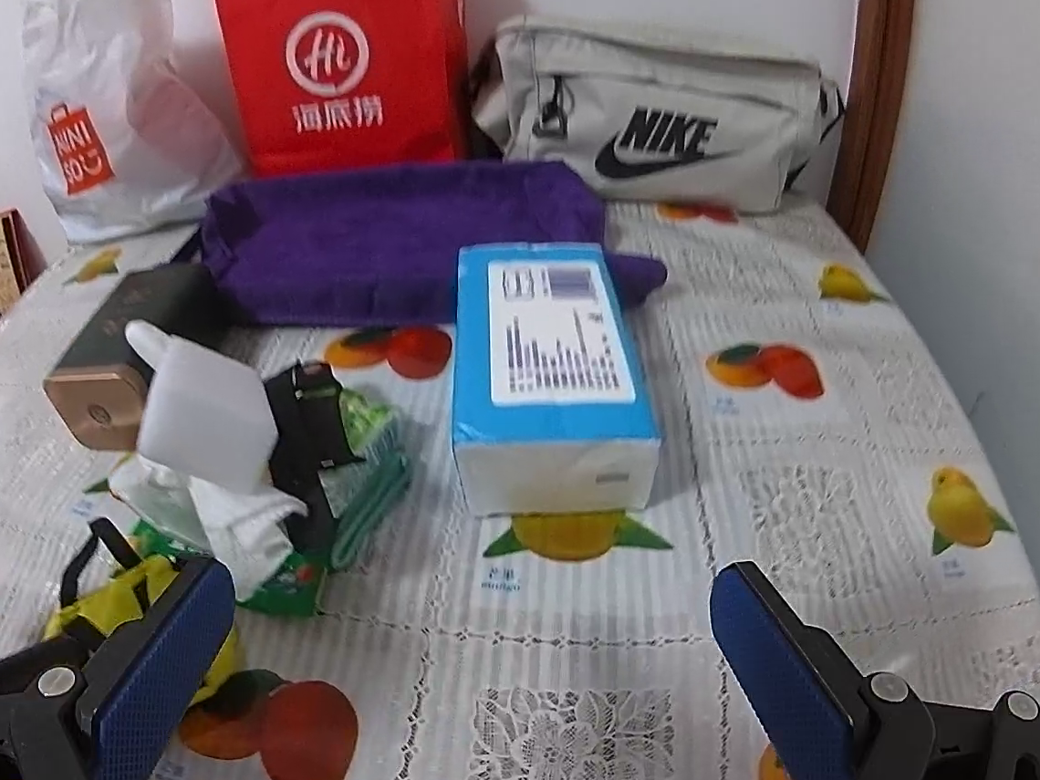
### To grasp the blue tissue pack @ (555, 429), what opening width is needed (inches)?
3.4in

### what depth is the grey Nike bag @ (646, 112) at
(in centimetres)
45.1cm

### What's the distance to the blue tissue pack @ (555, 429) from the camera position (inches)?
9.1in

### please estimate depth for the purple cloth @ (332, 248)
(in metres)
0.464m

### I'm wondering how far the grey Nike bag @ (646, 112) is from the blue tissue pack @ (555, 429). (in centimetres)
37.5cm

